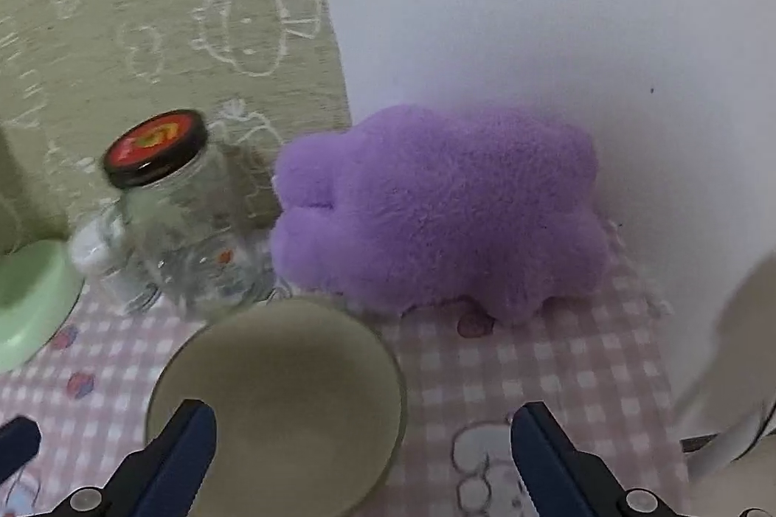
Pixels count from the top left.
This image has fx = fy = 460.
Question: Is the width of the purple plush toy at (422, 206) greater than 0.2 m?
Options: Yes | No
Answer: No

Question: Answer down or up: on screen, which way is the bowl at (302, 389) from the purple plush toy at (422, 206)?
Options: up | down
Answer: down

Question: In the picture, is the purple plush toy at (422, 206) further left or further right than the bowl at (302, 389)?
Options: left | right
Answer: right

